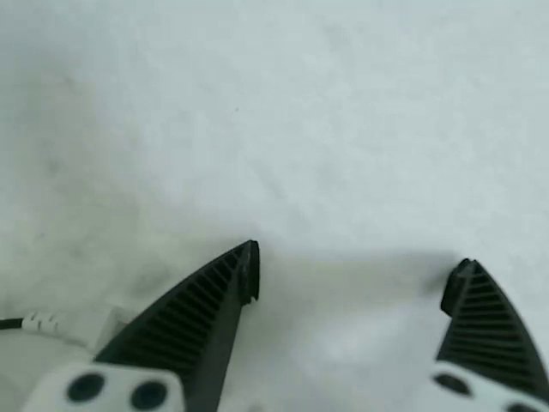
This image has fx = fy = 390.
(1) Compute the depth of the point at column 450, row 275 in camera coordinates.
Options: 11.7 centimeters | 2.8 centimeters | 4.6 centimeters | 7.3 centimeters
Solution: 11.7 centimeters
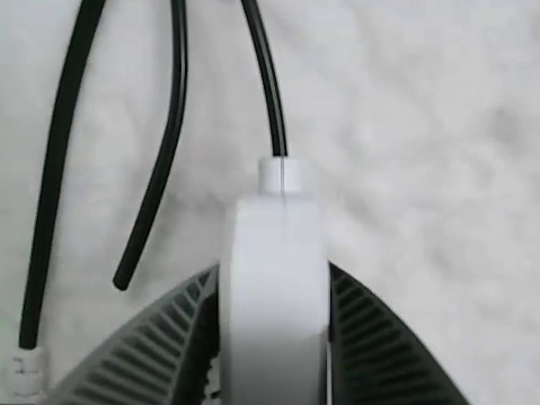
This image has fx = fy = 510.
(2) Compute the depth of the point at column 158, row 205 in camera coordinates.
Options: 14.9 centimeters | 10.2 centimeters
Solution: 14.9 centimeters
